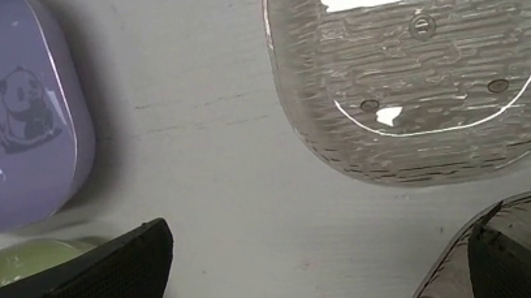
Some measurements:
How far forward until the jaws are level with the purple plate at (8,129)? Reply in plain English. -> Ignoring sideways offset, the purple plate at (8,129) is ahead of the fingertips along the approach axis by 14.5 centimeters.
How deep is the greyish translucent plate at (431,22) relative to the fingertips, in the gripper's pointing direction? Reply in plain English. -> The axial distance from the jaws to the greyish translucent plate at (431,22) is 12.8 centimeters.
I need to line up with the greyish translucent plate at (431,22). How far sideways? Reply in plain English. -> The left/right gap between the gripper fingers and the greyish translucent plate at (431,22) measures 4.9 centimeters right.
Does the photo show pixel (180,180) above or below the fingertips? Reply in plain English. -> Pixel (180,180) appears above the fingertips in the photo.
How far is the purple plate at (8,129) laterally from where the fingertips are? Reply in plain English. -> The left/right displacement of the purple plate at (8,129) relative to the tool tip is 20.8 centimeters left.
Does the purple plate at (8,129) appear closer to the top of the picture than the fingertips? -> Yes.
